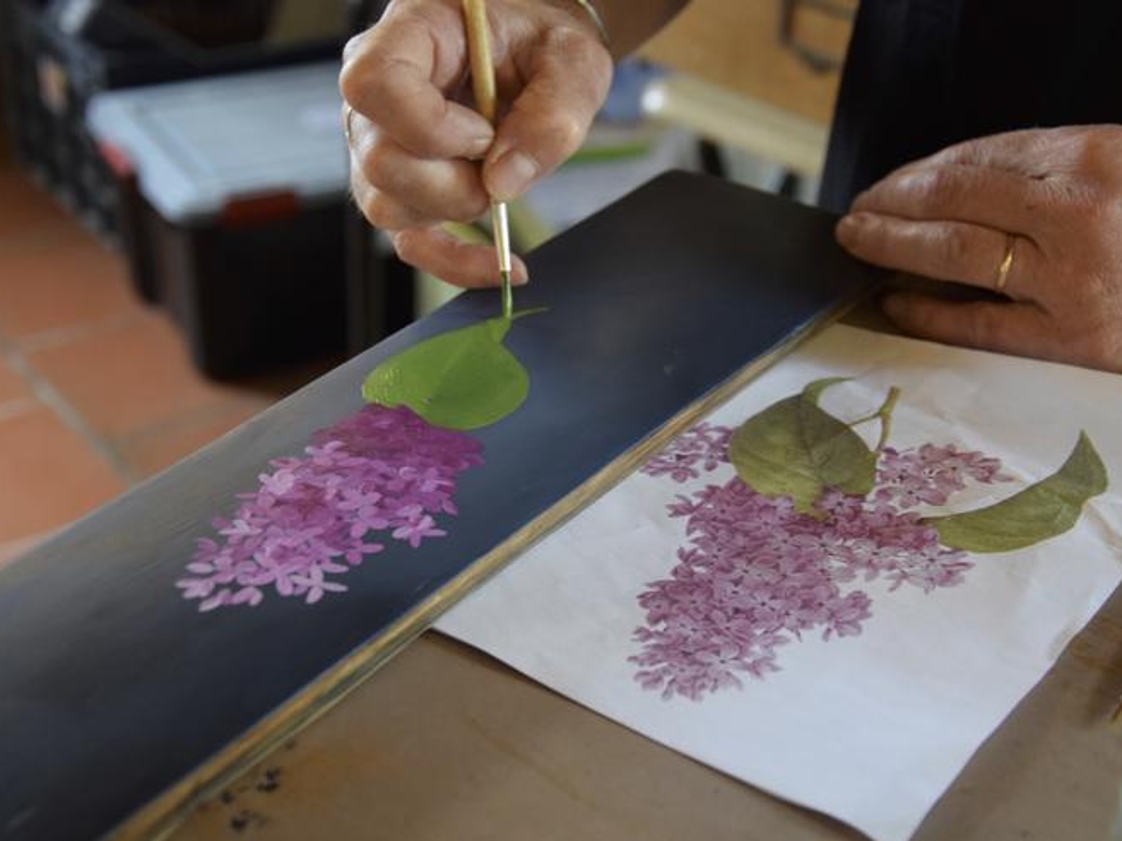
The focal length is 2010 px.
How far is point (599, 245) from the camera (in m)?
1.32
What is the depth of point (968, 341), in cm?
124.9
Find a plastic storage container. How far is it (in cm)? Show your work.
Position in the image: (238, 209)
Edge pixels: (204, 79), (279, 363)
Size in the image = sqrt((279 - 204)^2 + (363 - 79)^2) = 294 px
True size ≈ 38.6 cm
Distance from the camera = focal length * true size / size in the image = 2010 * 38.6 / 294 = 263.9 cm
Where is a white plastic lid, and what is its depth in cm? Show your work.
Position in the image: (230, 137)
Edge pixels: (100, 141), (339, 134)
Size in the image = sqrt((339 - 100)^2 + (141 - 134)^2) = 239 px
True size ≈ 31.5 cm
Distance from the camera = focal length * true size / size in the image = 2010 * 31.5 / 239 = 264.9 cm
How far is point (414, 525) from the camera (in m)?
1.05
